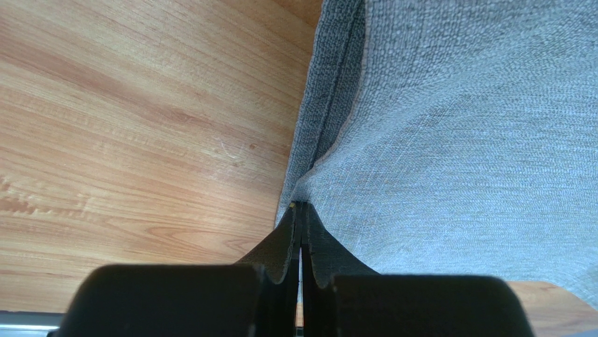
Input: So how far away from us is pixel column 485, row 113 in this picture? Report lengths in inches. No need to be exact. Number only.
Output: 5
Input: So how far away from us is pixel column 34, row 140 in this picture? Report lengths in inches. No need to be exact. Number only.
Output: 4
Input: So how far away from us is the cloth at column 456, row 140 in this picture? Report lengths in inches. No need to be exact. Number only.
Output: 5
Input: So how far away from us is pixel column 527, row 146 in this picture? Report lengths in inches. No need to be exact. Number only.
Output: 5
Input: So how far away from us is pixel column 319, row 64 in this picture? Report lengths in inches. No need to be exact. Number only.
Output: 4
